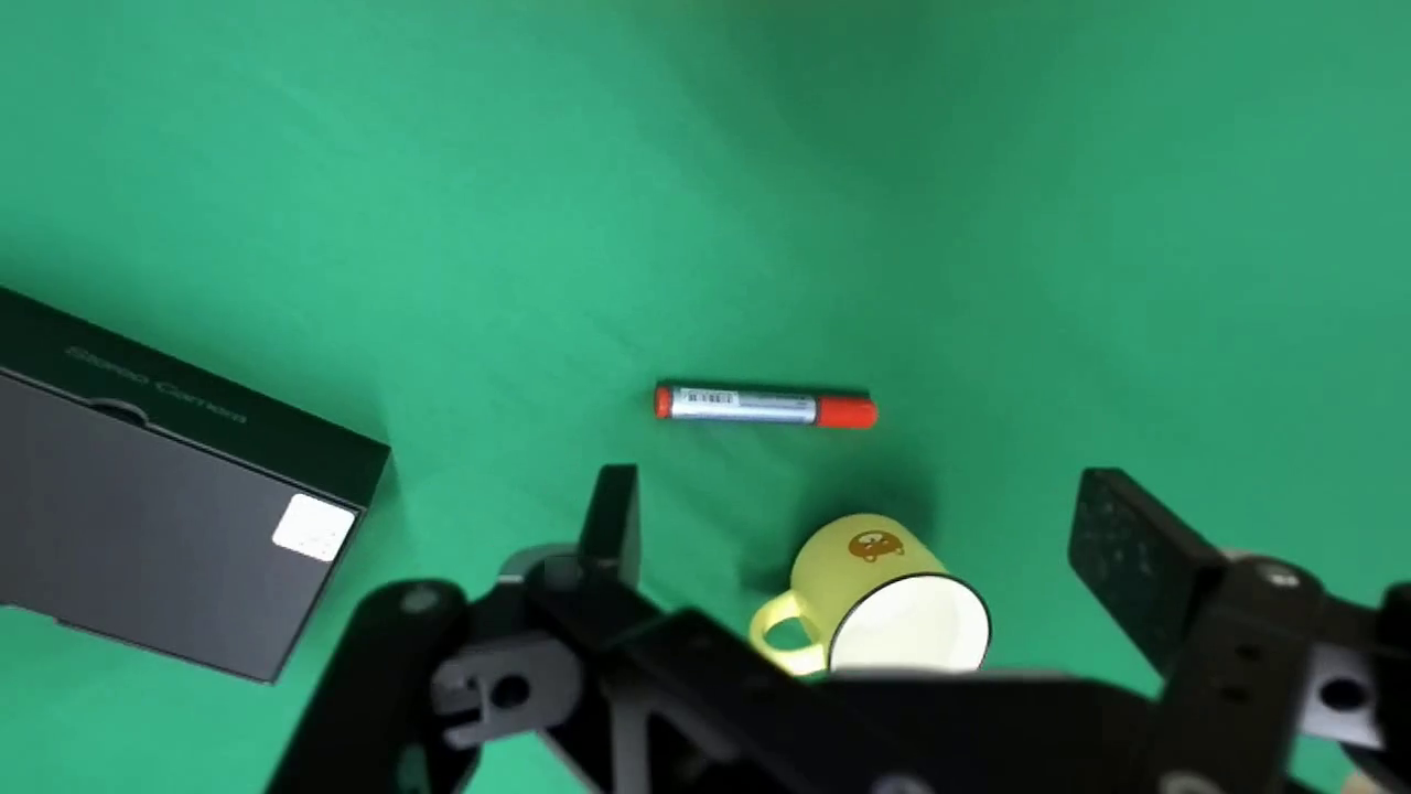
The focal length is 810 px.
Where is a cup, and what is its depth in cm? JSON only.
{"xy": [859, 568], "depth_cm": 43.5}
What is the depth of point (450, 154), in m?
0.382
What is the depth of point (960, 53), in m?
0.422
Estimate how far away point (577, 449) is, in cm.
44.6
